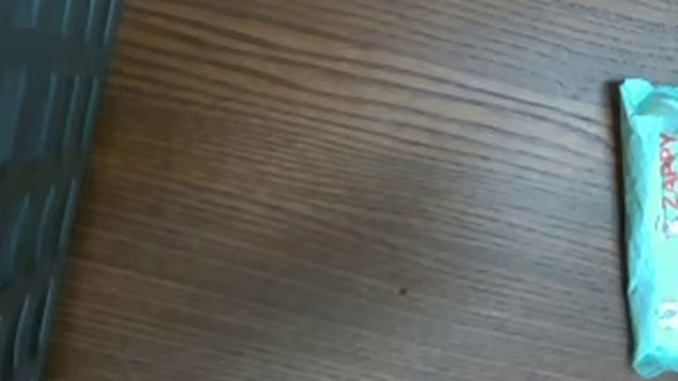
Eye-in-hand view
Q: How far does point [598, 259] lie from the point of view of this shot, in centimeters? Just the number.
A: 31.5
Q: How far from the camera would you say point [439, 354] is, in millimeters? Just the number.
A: 326
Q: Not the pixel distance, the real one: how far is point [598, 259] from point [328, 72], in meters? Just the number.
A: 0.141
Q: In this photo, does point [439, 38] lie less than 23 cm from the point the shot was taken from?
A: No.
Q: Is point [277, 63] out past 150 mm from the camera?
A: Yes.
